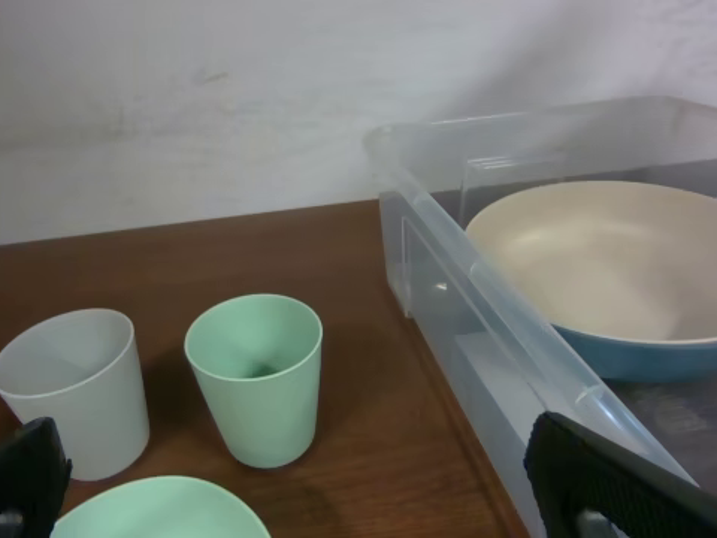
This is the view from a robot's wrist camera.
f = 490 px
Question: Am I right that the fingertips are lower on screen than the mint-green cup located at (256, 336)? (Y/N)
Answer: Y

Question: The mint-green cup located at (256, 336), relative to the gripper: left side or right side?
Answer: Left

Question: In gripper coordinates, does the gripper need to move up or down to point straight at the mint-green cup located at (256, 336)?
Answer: Down

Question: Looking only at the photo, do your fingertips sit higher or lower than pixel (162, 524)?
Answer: Higher

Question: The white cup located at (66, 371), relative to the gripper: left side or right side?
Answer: Left

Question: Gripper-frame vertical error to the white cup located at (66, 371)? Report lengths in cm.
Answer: 12.3 centimetres down

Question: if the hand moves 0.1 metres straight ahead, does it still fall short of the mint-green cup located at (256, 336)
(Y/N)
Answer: Y

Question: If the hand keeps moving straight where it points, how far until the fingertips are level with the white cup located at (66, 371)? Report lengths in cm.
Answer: 17.9 centimetres

